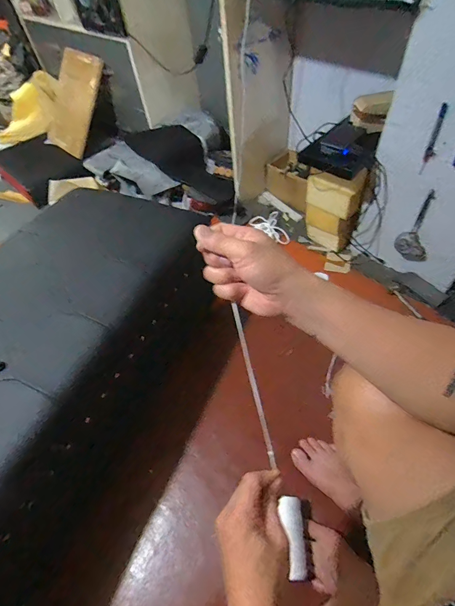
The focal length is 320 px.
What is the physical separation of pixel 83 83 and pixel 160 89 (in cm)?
47.0

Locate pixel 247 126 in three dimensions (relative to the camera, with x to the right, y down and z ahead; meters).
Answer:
(0.076, -0.668, 1.205)

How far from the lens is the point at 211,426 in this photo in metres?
0.805

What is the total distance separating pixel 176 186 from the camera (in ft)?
3.903

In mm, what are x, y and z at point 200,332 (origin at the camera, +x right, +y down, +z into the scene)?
(-69, 74, 814)

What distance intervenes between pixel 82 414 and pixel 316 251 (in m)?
0.878

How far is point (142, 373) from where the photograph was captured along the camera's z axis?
0.802m

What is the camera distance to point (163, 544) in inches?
26.88

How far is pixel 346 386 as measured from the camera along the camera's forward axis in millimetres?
437

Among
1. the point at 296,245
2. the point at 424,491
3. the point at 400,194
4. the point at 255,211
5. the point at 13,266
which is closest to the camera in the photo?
the point at 424,491

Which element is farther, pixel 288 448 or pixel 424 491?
pixel 288 448

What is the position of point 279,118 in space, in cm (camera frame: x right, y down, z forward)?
(18.8, -66.9, 115.3)

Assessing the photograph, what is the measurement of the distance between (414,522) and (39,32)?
2199 mm

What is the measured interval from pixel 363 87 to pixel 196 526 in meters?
1.263

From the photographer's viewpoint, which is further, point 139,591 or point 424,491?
point 139,591

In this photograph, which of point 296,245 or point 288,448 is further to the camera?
point 296,245

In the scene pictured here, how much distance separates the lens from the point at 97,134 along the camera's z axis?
163.3 cm

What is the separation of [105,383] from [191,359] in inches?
8.25

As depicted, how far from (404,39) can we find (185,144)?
2.922 feet

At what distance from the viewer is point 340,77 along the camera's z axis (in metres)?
0.989

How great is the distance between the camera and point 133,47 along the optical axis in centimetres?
116.5

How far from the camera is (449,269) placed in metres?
1.008

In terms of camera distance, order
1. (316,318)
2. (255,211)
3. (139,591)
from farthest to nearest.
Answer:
(255,211) > (139,591) > (316,318)
